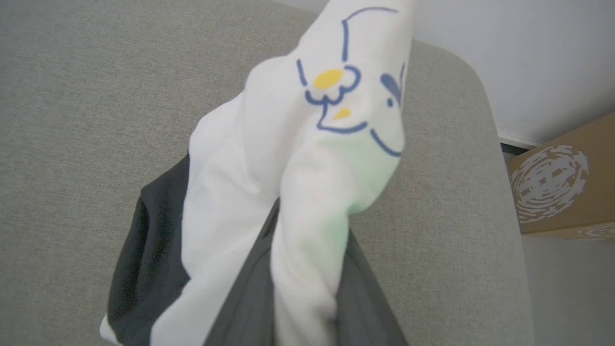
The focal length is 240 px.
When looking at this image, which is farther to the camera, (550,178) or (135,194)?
(550,178)

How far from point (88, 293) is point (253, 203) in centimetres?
16.5

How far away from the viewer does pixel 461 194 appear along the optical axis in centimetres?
25.1

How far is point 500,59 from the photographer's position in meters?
0.49

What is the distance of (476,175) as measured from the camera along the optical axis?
0.876ft

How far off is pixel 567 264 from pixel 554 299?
0.394ft

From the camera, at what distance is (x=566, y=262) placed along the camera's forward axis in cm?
62.1

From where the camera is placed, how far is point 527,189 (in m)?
0.65

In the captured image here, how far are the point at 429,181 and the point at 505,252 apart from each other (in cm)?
10.8

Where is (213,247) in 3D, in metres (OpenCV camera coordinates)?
(-0.038, 0.031, 0.096)

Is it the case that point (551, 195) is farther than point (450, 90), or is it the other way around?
point (551, 195)

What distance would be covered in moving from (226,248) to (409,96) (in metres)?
0.28

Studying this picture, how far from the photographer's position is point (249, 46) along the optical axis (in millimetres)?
270

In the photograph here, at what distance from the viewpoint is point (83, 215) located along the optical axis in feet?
0.56

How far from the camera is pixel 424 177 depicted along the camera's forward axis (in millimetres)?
248

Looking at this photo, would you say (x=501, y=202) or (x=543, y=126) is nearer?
(x=501, y=202)

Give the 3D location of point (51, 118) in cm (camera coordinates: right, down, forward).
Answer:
(-21.7, -4.5, 19.1)
